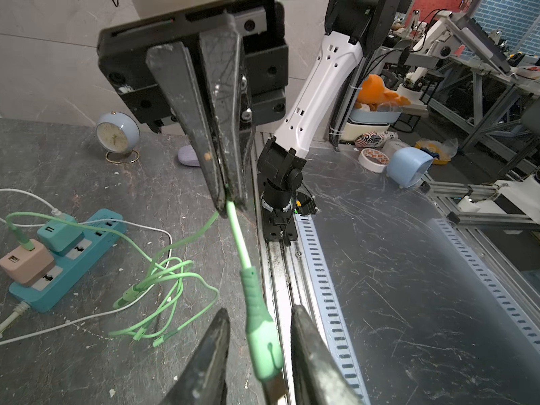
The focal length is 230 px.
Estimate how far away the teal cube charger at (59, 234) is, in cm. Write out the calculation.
Physical size ~ 4.2 cm
Endpoints: (55, 252), (63, 223)
Size in pixels = sqrt((63 - 55)**2 + (252 - 223)**2) = 30 px
Depth = focal length * physical size / size in pixels = 230 * 4.2 / 30 = 32.2 cm
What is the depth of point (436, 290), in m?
0.440
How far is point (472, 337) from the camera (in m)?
0.386
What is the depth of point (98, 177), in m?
0.511
